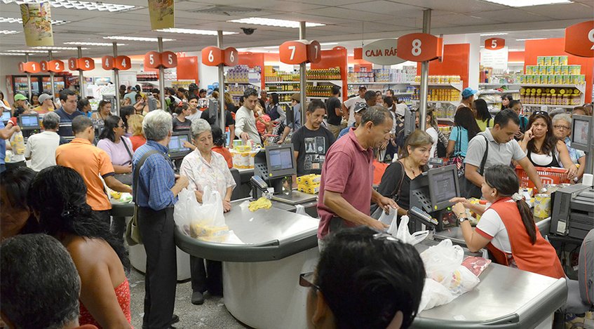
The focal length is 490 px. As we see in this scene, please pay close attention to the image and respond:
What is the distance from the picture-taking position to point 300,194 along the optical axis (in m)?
4.67

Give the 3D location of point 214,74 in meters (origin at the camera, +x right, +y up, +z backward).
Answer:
(-3.12, 3.41, -18.64)

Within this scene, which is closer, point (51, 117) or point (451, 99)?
point (51, 117)

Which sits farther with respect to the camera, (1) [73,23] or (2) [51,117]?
(1) [73,23]

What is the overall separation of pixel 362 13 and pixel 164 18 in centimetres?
373

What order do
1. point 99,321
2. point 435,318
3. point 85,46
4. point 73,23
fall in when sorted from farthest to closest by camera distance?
1. point 85,46
2. point 73,23
3. point 435,318
4. point 99,321

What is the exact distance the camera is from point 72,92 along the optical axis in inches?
317

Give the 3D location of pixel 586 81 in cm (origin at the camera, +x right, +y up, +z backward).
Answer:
(595, 171, -1016)

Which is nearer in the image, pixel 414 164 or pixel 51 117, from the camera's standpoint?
pixel 414 164

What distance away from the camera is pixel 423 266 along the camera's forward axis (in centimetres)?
111

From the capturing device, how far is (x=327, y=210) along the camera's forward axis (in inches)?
125

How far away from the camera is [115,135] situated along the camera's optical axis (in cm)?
524

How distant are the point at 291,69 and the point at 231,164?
1320 centimetres

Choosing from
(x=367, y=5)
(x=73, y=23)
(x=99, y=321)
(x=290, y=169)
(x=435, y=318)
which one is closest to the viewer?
(x=99, y=321)

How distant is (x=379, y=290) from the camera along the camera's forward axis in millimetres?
1004

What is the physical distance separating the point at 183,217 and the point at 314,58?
4.03 metres

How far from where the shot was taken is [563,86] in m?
10.1

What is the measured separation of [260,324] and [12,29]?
7961 mm

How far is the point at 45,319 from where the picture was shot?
1378 millimetres

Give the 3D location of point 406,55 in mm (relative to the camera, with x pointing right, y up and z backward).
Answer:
(1384, 1384, -6254)

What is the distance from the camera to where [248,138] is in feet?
24.1

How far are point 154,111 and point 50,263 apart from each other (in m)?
2.31

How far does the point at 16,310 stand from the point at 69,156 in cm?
299
